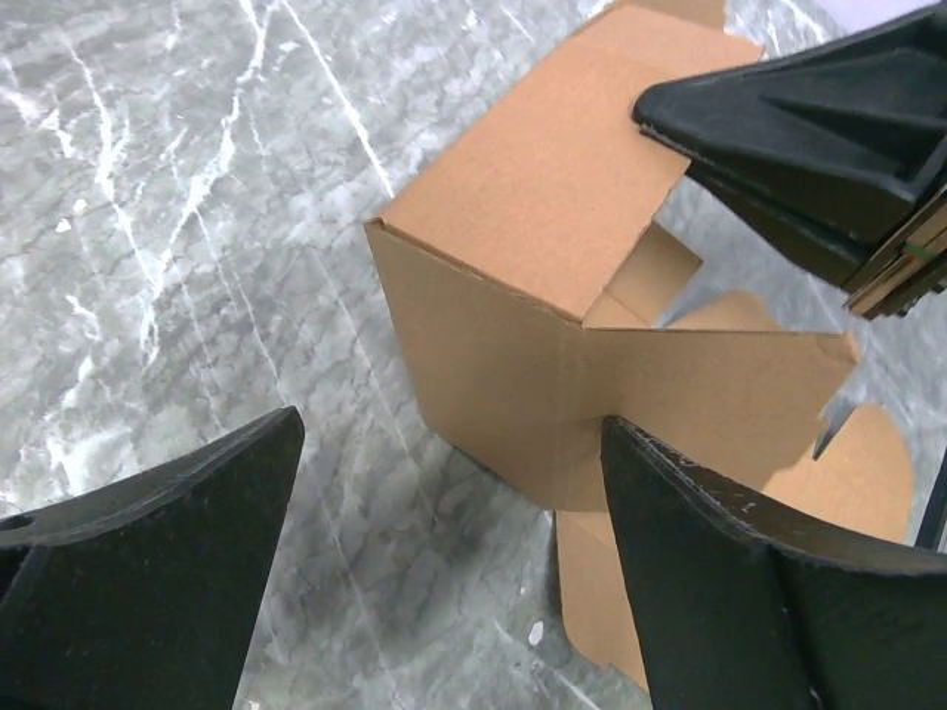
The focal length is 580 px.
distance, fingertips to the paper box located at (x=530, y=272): 4.4 cm
